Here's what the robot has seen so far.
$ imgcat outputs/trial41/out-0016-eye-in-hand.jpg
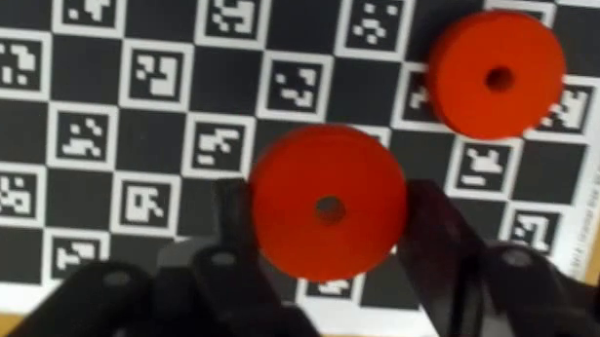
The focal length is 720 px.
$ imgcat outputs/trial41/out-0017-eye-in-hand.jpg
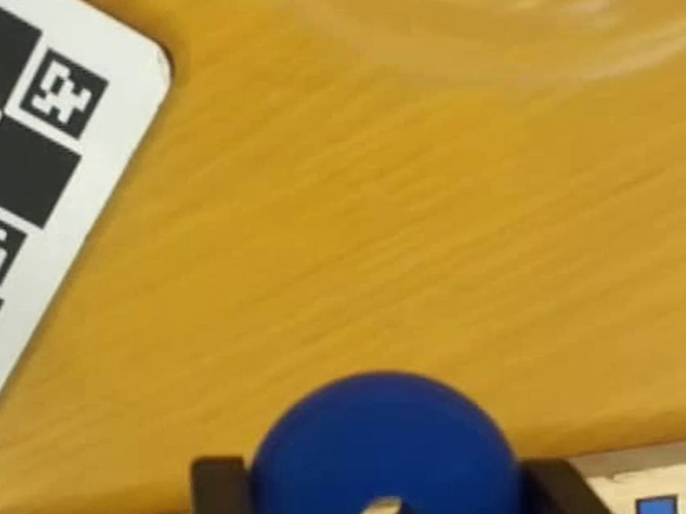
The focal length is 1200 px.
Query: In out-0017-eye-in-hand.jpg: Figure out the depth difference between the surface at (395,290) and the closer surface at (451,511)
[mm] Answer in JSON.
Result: {"result_mm": 130}
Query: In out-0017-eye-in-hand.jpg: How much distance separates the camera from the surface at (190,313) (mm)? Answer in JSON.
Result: {"result_mm": 291}
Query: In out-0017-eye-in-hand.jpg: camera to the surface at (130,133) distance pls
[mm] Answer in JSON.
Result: {"result_mm": 269}
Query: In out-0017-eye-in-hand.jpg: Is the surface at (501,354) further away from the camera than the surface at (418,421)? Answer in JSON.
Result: {"result": true}
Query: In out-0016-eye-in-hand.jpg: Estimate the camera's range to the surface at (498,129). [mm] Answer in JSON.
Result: {"result_mm": 210}
